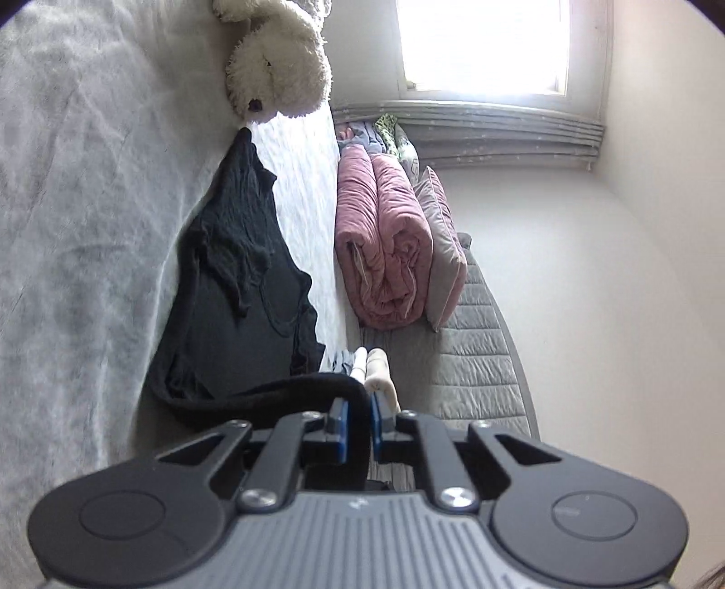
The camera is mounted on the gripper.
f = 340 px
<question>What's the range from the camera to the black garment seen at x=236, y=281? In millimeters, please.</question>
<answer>Approx. 278 millimeters</answer>
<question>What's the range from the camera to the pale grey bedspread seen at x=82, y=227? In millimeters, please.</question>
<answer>Approx. 110 millimeters</answer>
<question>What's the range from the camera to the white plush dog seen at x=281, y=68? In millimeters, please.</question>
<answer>Approx. 270 millimeters</answer>
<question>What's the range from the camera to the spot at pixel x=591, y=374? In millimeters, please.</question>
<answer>Approx. 1255 millimeters</answer>
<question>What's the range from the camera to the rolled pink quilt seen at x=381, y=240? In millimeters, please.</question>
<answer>Approx. 1055 millimeters</answer>
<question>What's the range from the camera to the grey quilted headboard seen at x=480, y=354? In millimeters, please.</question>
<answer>Approx. 1339 millimeters</answer>
